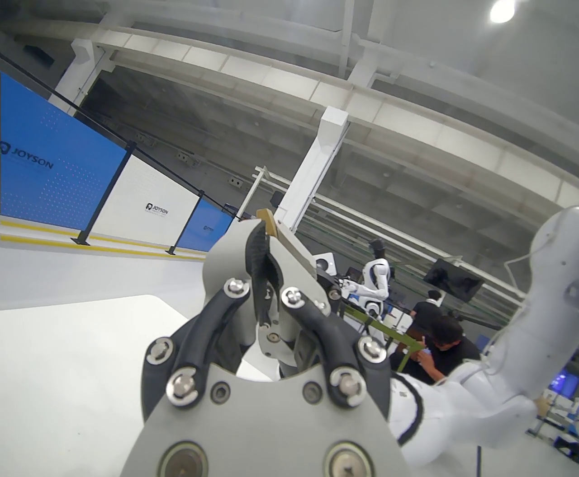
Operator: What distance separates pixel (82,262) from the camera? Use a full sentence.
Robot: Measured from the camera, pixel (82,262) is 5.9 ft away.
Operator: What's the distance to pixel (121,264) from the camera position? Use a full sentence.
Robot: Relative to the camera, pixel (121,264) sits at a depth of 7.1 ft.
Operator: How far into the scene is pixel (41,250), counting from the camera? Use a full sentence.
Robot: The distance from the camera to pixel (41,250) is 5.1 ft.
